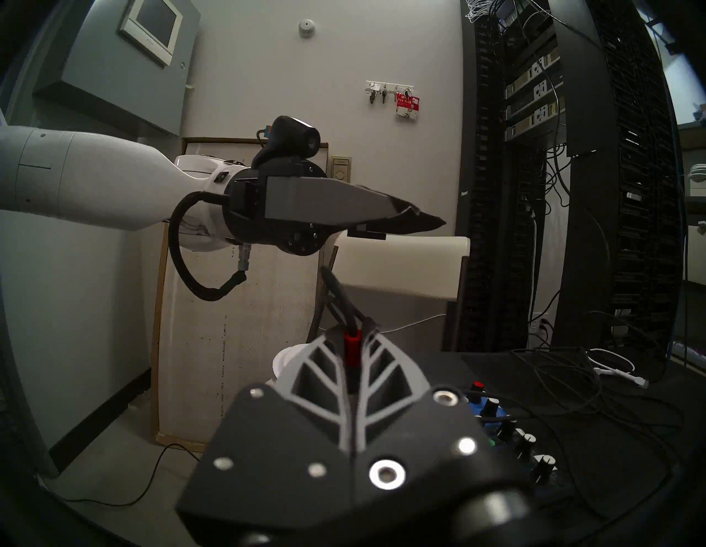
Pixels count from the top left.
Depth to pixel <590, 353>, please. Reply in plain English. Pixel <590, 353> sits about 40.3 centimeters away.
In terms of depth, which comes first from the camera: pixel <430, 170> or pixel <518, 403>? Reply in plain English. pixel <518, 403>
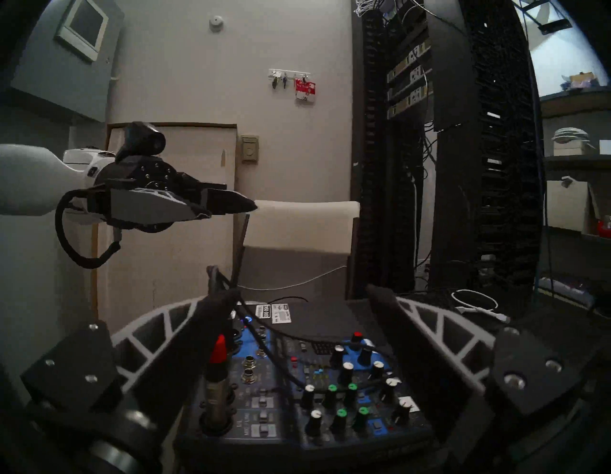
Depth to the audio mixer at <307, 390>, please. Reply in plain English. The audio mixer at <307, 390> sits about 17.2 centimeters away.
In terms of depth, which comes first from the camera: pixel <340, 456> or pixel <445, 118>? Reply in plain English. pixel <340, 456>
